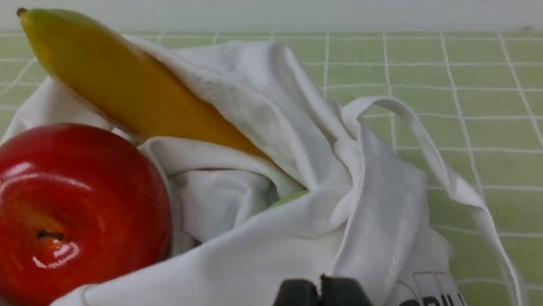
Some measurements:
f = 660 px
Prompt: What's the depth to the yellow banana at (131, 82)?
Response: ~0.28 m

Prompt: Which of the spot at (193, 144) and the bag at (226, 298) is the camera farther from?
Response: the spot at (193, 144)

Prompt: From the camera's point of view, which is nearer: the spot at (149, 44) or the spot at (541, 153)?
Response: the spot at (149, 44)

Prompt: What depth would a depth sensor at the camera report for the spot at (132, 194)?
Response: ~0.26 m

